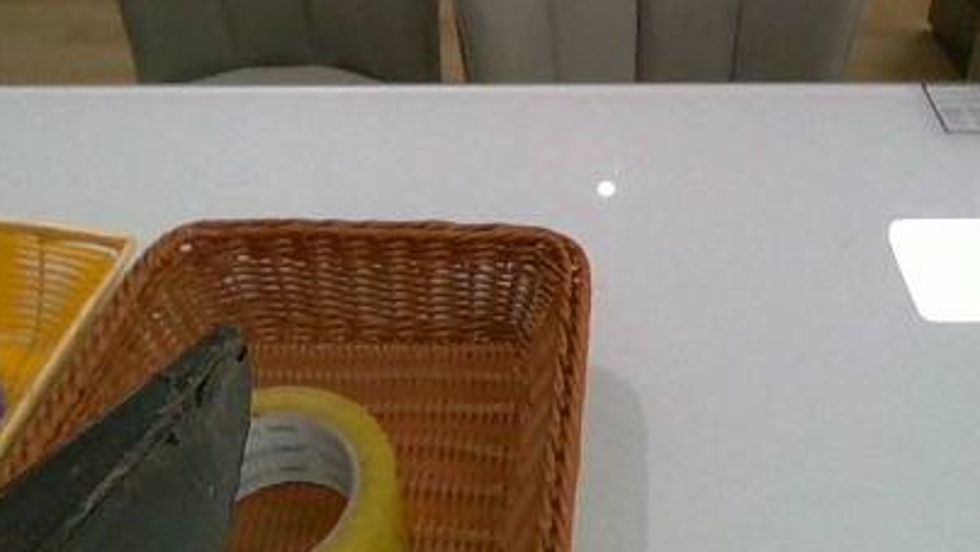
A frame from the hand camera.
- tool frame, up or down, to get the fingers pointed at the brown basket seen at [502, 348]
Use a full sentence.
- In gripper coordinates, pointing straight at the brown basket seen at [502, 348] requires the gripper to move down.
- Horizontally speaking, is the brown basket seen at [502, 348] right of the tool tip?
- No
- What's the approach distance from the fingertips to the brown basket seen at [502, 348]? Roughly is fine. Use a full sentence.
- The forward offset of the brown basket seen at [502, 348] from the gripper's fingertips along the tool axis is 33 centimetres.
